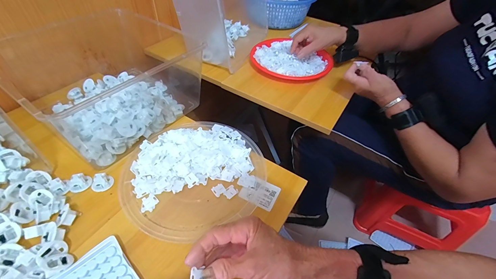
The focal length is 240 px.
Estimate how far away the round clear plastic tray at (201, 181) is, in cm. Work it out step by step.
Edge pixels: (118, 181), (266, 181)
Physical size ~ 25.7 cm
Apparent size = 266 - 118 = 148 px
Distance from the camera = focal length * physical size / apparent size = 240 * 25.7 / 148 = 41.7 cm
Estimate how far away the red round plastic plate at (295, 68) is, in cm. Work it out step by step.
Edge pixels: (253, 47), (327, 73)
Physical size ~ 23.2 cm
Apparent size = sqrt((327 - 253)**2 + (73 - 47)**2) = 78 px
Distance from the camera = focal length * physical size / apparent size = 240 * 23.2 / 78 = 71.4 cm
